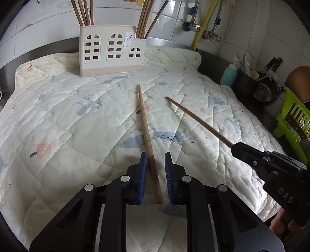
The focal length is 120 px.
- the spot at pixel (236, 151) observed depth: 12.0cm
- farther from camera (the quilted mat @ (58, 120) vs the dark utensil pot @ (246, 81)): the dark utensil pot
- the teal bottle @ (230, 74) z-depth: 42.7cm
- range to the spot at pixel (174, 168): 9.3cm
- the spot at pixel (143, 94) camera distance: 23.9cm
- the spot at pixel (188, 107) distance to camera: 23.5cm
